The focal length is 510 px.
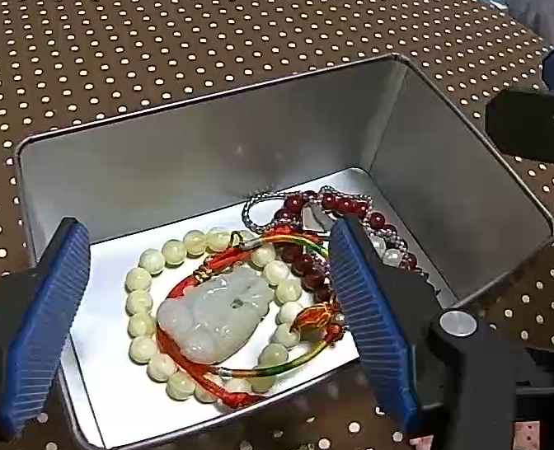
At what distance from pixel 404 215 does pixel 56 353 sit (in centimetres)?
15.6

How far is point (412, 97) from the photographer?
0.601 feet

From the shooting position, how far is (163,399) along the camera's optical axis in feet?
0.53

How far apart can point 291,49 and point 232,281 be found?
155mm

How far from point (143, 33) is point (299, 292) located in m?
0.18

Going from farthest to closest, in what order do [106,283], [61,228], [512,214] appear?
[106,283] > [512,214] > [61,228]

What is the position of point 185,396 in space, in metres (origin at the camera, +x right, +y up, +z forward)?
(-0.028, -0.058, 0.160)

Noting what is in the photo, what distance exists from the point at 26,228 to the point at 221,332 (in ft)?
0.26

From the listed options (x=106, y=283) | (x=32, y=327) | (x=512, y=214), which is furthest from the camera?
(x=106, y=283)

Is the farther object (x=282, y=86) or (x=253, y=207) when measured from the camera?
(x=253, y=207)

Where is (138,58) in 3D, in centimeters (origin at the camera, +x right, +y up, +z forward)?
(-7.4, 8.9, 25.6)

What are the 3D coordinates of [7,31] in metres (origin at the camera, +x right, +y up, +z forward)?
(-0.159, 0.108, 0.254)

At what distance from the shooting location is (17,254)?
18.1 cm

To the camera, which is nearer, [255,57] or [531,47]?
[255,57]

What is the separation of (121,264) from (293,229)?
0.07 metres

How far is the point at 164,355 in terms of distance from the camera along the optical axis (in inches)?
6.48

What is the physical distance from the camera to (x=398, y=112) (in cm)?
19.3

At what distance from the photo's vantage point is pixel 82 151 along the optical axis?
0.14 m

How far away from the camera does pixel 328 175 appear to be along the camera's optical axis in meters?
0.22

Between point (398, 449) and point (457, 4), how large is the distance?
0.31 metres

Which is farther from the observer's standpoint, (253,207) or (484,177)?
(253,207)

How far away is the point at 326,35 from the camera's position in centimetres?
29.2

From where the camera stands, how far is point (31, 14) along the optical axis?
0.27m
